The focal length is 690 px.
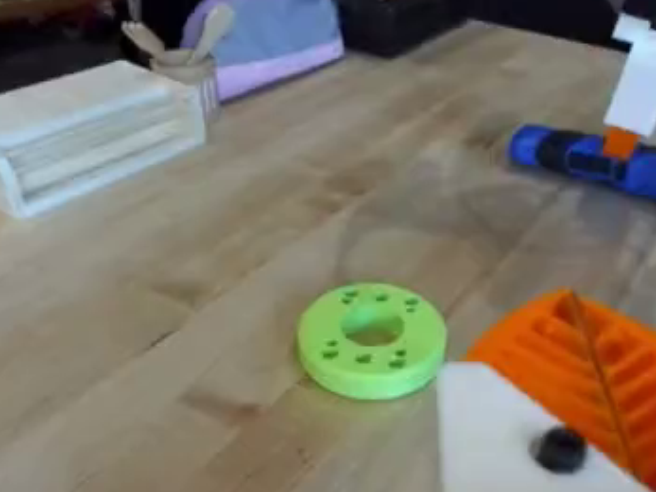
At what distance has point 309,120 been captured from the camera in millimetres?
699

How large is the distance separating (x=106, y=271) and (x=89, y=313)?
4.5cm

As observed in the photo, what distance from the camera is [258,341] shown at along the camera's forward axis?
42.6 cm

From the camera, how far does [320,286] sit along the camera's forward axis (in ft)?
1.546

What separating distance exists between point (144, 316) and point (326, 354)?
0.427 feet

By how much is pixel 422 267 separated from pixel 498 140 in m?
0.233

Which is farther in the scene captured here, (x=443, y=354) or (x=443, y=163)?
(x=443, y=163)

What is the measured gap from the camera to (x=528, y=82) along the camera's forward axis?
2.601 feet

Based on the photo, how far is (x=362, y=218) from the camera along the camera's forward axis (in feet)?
1.783

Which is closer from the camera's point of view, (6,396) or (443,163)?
(6,396)

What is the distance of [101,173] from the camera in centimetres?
59.4

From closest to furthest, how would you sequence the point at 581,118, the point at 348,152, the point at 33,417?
the point at 33,417, the point at 348,152, the point at 581,118

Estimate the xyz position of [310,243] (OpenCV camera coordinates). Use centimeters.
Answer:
(-1.2, -0.2, 51.6)

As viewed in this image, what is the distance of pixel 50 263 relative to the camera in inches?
19.73

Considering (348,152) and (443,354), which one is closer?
(443,354)

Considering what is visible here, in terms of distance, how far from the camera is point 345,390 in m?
0.377

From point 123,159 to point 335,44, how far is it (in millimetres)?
312

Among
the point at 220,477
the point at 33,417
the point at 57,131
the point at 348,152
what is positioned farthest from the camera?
the point at 348,152

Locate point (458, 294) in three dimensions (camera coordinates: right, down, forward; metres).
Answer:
(0.089, 0.033, 0.459)

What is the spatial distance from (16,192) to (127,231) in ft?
0.291

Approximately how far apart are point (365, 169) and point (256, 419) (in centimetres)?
29.9

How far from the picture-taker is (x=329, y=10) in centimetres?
81.5

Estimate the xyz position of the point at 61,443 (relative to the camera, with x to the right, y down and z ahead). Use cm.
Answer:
(-13.6, 10.2, 36.6)
